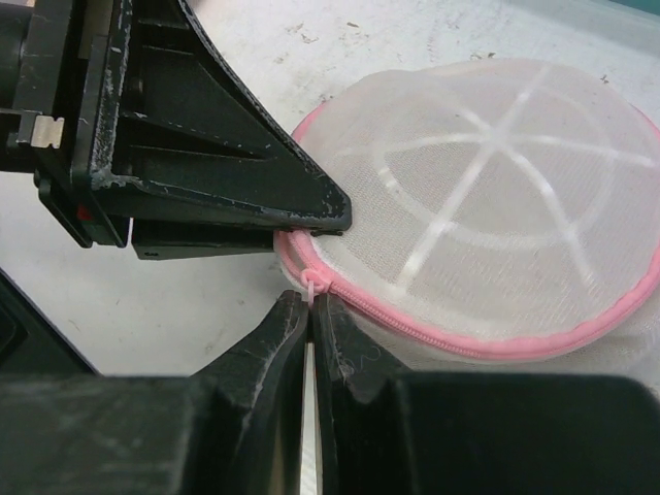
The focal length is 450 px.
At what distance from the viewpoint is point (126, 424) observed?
31 mm

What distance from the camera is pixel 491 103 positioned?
18.2 centimetres

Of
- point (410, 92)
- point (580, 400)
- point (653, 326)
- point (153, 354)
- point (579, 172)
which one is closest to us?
point (580, 400)

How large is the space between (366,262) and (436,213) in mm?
32

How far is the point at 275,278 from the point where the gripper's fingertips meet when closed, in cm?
15.5

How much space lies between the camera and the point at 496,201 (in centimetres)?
16.0

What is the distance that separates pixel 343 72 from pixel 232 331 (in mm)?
228

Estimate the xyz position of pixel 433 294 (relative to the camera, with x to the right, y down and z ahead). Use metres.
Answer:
(0.034, 0.015, 0.147)

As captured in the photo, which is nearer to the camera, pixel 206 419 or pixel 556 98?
pixel 206 419

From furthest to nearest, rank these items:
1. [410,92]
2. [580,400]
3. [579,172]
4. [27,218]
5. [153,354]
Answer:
[27,218]
[153,354]
[410,92]
[579,172]
[580,400]

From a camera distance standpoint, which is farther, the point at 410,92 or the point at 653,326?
the point at 653,326

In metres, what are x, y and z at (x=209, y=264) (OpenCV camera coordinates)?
(-0.086, 0.012, 0.319)

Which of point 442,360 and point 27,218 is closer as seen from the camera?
point 442,360

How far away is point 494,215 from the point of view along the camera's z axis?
0.158 meters

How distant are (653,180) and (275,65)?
317mm

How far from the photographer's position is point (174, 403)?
1.35 inches

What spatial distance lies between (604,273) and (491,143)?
60 millimetres

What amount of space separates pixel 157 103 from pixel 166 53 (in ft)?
0.065

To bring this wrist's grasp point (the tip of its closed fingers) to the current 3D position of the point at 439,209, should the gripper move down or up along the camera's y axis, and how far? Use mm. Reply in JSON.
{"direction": "up", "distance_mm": 31}

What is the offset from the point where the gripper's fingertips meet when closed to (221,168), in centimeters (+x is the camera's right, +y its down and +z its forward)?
(-2.9, -4.4, -0.3)

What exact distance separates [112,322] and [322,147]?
225 millimetres

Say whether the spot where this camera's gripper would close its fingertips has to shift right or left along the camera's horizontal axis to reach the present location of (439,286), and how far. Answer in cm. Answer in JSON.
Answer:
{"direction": "right", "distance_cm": 4.3}

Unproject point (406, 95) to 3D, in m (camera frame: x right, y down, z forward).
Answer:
(0.032, -0.064, 0.190)

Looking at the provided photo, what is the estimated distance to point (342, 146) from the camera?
179mm

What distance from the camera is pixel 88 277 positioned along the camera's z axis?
1.114 feet

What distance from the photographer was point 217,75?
152 millimetres

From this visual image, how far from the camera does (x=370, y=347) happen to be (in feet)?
0.314
